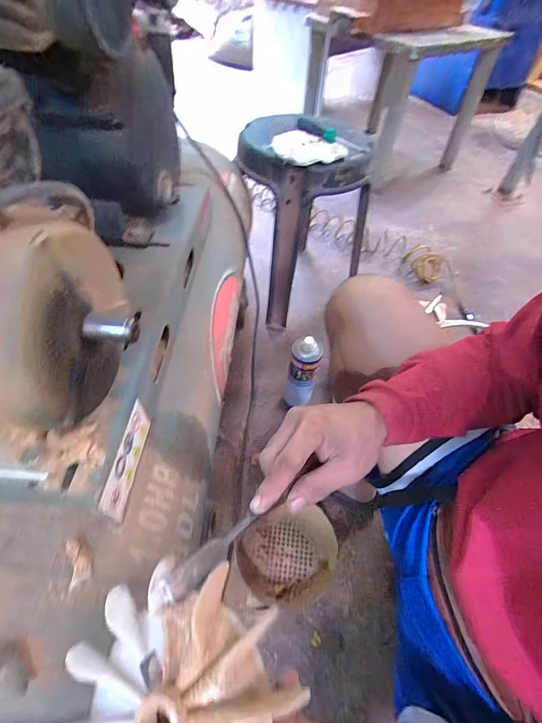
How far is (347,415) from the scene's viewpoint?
1.010 feet

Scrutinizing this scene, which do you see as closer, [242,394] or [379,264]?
[242,394]

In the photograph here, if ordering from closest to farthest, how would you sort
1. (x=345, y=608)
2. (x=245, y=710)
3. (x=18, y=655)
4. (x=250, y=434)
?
1. (x=245, y=710)
2. (x=18, y=655)
3. (x=345, y=608)
4. (x=250, y=434)

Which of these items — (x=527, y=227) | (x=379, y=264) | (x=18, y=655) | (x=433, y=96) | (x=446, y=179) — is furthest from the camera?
(x=433, y=96)

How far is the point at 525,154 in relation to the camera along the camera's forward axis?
151.6cm

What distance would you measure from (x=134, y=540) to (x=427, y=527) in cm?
29.6

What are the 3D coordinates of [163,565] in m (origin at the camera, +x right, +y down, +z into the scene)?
(-0.071, 0.135, 0.227)

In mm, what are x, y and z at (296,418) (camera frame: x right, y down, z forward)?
(23, 53, 316)

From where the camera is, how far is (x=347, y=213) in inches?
52.02

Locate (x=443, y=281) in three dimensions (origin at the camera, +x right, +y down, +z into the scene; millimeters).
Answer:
(596, -276, 1186)

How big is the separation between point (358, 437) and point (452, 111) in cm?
271.3

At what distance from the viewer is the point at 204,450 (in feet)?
1.399

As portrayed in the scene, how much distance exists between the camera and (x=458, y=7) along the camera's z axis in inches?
65.55

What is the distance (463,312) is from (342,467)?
104.2cm

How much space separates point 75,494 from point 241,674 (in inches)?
6.60

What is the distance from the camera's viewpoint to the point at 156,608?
8.16 inches

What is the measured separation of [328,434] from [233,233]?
0.509m

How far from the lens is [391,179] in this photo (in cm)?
165.0

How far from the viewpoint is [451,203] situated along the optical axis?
158.6 centimetres

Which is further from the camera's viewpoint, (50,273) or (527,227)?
(527,227)

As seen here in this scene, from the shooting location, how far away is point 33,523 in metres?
0.280

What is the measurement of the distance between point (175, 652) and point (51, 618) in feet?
0.405

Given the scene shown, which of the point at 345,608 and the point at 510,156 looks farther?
the point at 510,156
